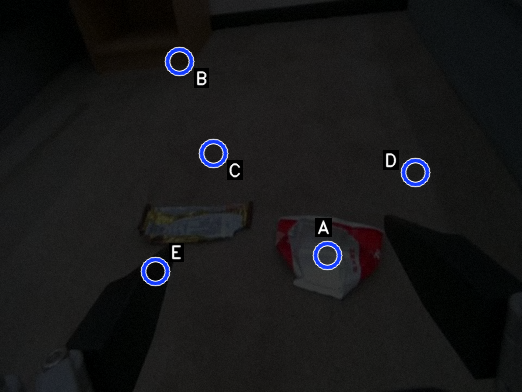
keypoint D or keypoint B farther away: keypoint B
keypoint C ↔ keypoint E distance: 51 centimetres
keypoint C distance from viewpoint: 60 centimetres
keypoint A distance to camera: 37 centimetres
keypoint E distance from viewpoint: 11 centimetres
